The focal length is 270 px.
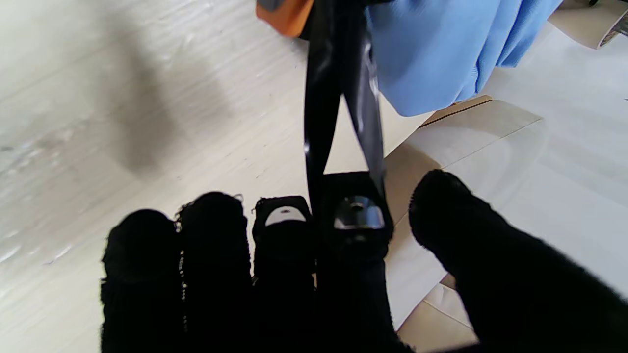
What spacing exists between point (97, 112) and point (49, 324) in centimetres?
13.7

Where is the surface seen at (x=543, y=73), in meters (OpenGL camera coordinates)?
(0.517, 0.219, -0.566)

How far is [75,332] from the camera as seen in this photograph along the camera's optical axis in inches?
6.67

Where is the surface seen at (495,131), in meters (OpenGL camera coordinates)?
(0.358, 0.084, -0.494)

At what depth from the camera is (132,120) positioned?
11.0 centimetres

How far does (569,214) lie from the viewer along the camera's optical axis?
398mm

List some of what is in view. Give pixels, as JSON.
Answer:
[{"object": "glossy black zipper pull strap", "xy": [327, 103]}]

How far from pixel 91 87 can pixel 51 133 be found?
0.070 feet

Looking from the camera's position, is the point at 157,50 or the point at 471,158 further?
the point at 471,158

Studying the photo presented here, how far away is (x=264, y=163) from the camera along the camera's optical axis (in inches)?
7.66

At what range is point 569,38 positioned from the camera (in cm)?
59.8

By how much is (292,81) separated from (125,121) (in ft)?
0.295

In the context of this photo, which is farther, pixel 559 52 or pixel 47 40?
pixel 559 52

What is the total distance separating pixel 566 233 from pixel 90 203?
553mm

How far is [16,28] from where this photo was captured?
0.071 metres

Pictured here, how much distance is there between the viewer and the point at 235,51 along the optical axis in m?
0.121

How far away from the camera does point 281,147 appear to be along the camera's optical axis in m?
0.197
